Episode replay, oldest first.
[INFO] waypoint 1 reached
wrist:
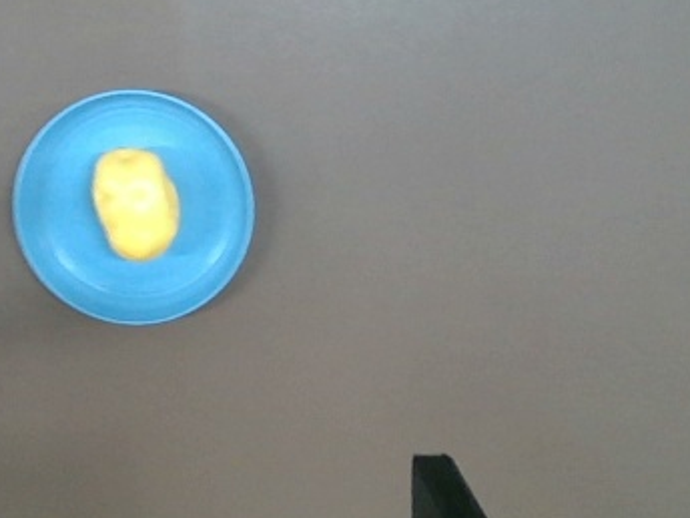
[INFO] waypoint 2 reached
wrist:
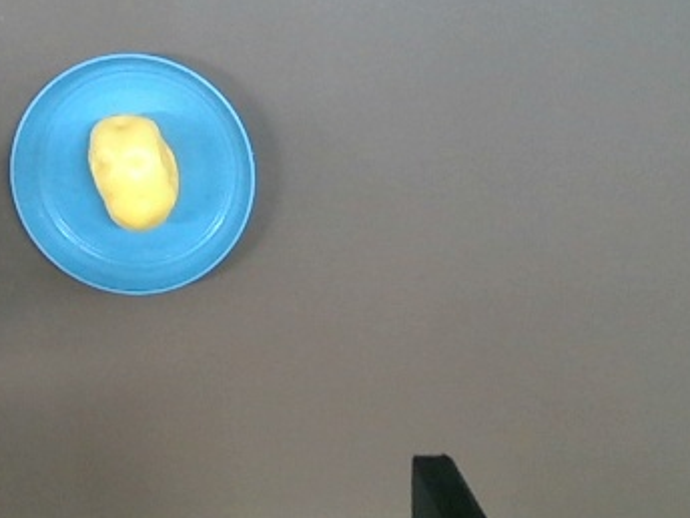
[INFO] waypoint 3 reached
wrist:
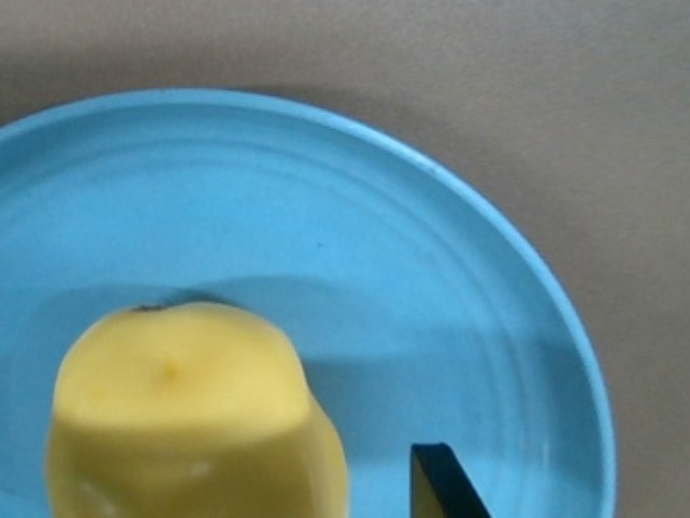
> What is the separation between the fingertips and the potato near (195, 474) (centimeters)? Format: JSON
{"value_cm": 2.6}
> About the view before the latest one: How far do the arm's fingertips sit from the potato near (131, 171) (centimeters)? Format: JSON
{"value_cm": 42.2}
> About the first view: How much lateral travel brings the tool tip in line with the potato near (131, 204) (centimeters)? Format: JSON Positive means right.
{"right_cm": -6.4}
